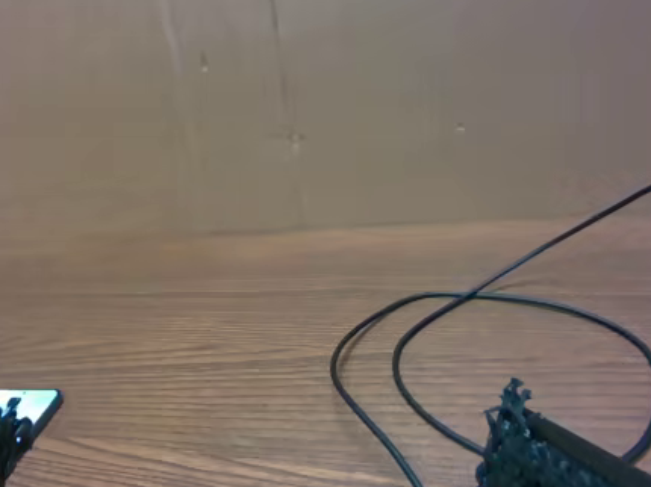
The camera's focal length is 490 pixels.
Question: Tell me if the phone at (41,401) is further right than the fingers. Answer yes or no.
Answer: no

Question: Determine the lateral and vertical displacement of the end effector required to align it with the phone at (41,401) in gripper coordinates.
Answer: left: 18.0 centimetres, then down: 21.6 centimetres

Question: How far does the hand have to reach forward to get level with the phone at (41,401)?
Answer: 24.5 centimetres

